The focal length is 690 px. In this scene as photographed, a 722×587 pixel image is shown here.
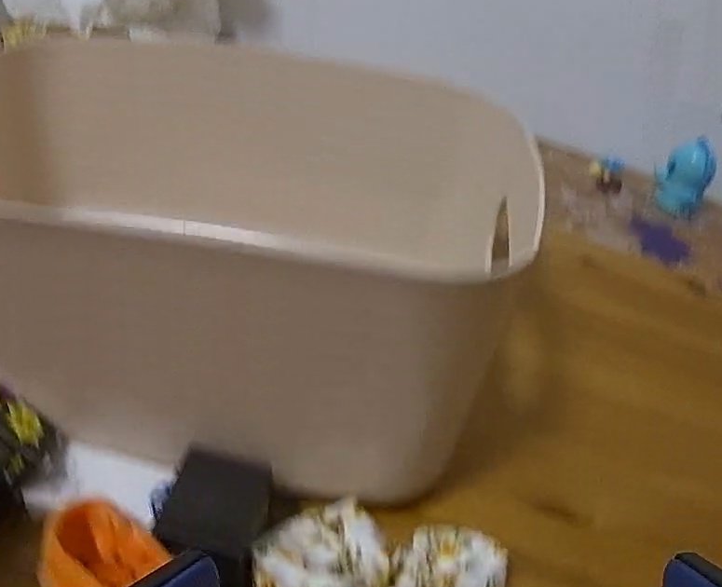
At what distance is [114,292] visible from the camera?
204 millimetres

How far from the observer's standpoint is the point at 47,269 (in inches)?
8.00

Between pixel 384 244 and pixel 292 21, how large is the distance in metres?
0.406

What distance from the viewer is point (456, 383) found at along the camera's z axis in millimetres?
223

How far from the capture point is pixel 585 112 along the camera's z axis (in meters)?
0.644

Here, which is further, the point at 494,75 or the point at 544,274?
the point at 494,75

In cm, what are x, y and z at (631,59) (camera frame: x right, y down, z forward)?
(24.7, -23.1, 60.3)

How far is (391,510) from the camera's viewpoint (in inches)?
10.53

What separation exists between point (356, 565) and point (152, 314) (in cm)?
10.7

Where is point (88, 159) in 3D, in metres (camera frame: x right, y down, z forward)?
(-0.169, -0.086, 0.404)

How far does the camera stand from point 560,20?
0.609 m

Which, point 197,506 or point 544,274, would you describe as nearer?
point 197,506

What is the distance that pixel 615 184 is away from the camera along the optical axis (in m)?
0.603

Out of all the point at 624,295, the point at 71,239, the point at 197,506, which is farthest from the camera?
the point at 624,295

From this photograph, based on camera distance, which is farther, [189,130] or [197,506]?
[189,130]

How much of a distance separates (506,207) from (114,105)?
0.237 metres

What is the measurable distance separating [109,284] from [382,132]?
0.209 m

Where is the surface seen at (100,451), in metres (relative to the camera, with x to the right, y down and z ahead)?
(-0.102, 0.058, 0.252)

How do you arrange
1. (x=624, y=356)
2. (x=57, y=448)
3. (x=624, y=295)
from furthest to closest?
(x=624, y=295) → (x=624, y=356) → (x=57, y=448)

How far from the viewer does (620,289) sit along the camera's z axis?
44.5cm

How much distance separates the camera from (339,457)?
0.778ft

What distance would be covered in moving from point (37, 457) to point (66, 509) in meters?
0.028

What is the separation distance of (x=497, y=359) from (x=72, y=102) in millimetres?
292
